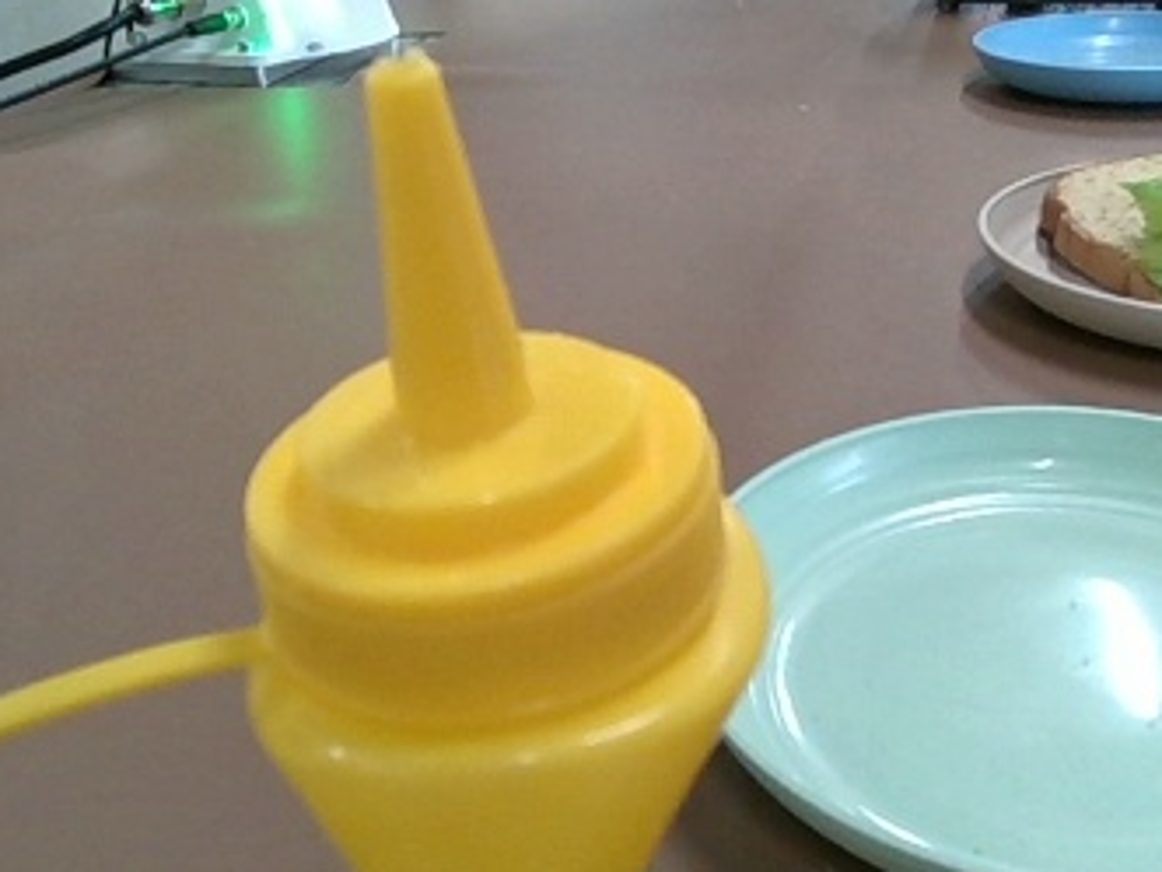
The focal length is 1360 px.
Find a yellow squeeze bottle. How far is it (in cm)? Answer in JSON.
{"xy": [505, 565], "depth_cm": 9.8}
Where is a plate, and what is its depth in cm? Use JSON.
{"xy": [1111, 670], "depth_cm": 33.2}
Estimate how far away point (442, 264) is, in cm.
10.2
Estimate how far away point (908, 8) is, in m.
1.16
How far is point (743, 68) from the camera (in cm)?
98.3
